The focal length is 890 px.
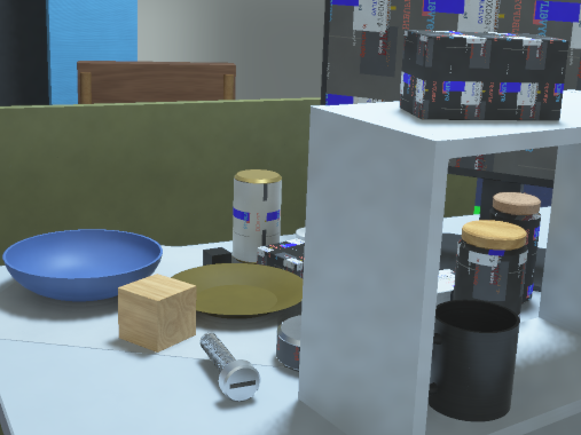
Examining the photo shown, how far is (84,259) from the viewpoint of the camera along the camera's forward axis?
1.195m

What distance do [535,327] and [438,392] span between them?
25.3 centimetres

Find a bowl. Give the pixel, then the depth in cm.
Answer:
(81, 261), 119.2 cm

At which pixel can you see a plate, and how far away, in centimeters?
(242, 290), 113.6 centimeters

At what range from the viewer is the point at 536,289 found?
3.850 ft

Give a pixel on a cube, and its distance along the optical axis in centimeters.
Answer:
[156, 311], 95.0 centimeters

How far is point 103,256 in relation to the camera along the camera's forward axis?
47.20 inches

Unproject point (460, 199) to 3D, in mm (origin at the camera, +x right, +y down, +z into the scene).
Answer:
(365, -38, 1898)

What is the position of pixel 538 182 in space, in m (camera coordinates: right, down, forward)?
(0.344, -0.048, 1.219)

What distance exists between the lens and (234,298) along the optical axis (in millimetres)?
1108

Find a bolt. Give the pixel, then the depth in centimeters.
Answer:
(234, 372), 84.8 centimeters

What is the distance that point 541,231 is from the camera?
1447 millimetres

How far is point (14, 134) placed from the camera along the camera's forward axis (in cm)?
146.8

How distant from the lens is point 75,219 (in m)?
1.549

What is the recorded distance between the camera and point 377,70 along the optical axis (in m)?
1.281

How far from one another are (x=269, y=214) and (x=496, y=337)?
499mm
